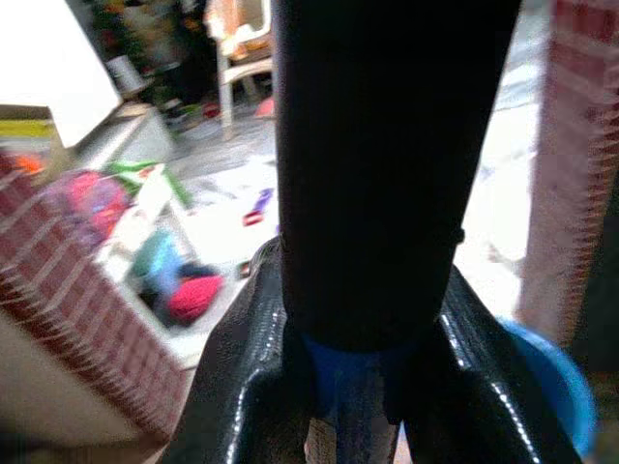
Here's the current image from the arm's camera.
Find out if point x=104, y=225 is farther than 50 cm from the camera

Yes

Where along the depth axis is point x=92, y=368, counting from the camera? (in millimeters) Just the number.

775

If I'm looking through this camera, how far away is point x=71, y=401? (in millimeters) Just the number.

864

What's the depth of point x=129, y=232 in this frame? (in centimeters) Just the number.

103.5

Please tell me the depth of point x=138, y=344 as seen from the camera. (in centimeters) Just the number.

91.0

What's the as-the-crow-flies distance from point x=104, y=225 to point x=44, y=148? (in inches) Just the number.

13.2

